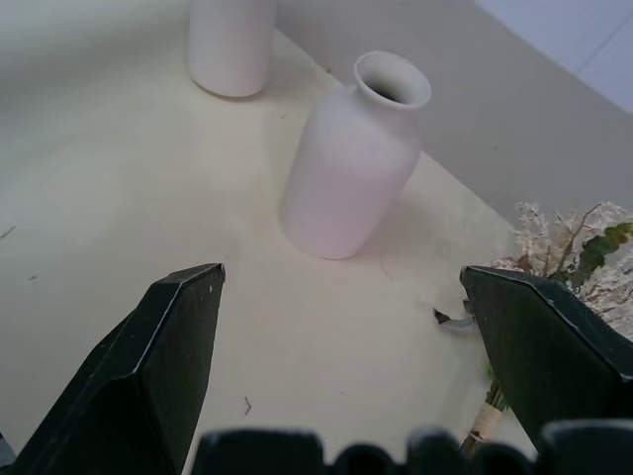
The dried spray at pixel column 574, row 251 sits 29.8 cm from the camera.
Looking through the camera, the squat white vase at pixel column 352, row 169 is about 23.8 cm away.
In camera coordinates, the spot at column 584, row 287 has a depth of 27.4 cm.
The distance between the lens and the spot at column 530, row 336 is 7.5 cm.
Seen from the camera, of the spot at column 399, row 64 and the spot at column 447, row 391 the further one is the spot at column 447, row 391.
